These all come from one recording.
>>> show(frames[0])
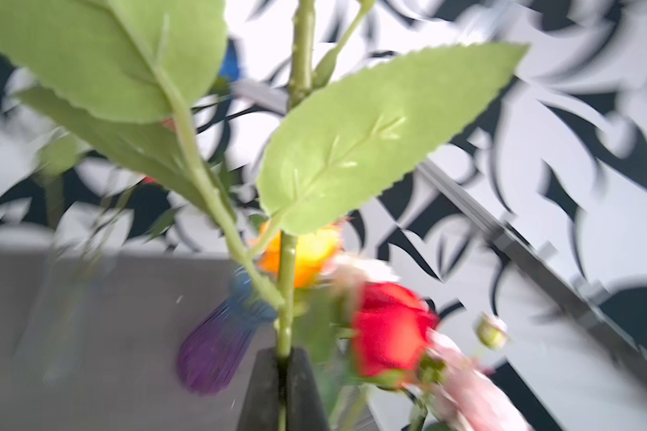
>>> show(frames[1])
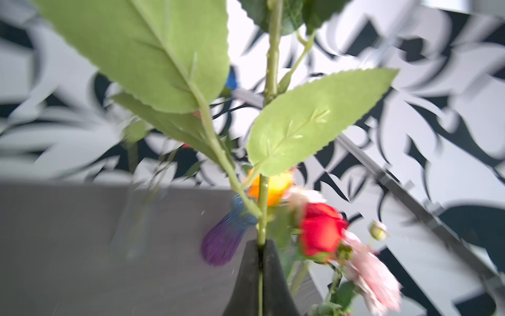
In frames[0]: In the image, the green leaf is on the right.
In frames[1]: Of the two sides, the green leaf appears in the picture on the right.
